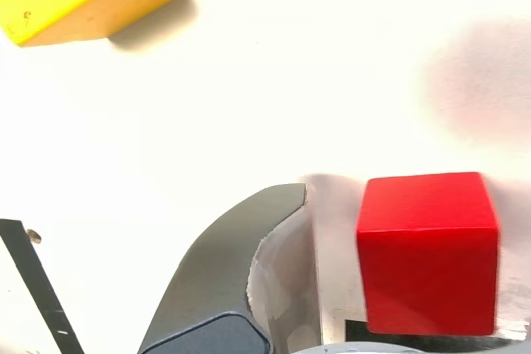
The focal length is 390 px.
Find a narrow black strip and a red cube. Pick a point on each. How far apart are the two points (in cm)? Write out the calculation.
Narrow black strip: pixel (13, 234), depth: about 21.3 cm
Red cube: pixel (426, 229), depth: about 11.0 cm
Gap in the image plane: about 19.5 cm
Depth gap = 21.3 - 11.0 = 10.3 cm
Distance = sqrt(gap in the image plane^2 + depth gap^2) = sqrt(19.5^2 + 10.3^2) = 22.1 cm
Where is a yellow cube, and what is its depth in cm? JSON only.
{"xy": [37, 13], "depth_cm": 10.6}
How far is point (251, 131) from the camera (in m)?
0.15
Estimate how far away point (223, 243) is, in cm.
9.3
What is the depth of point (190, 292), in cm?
8.1
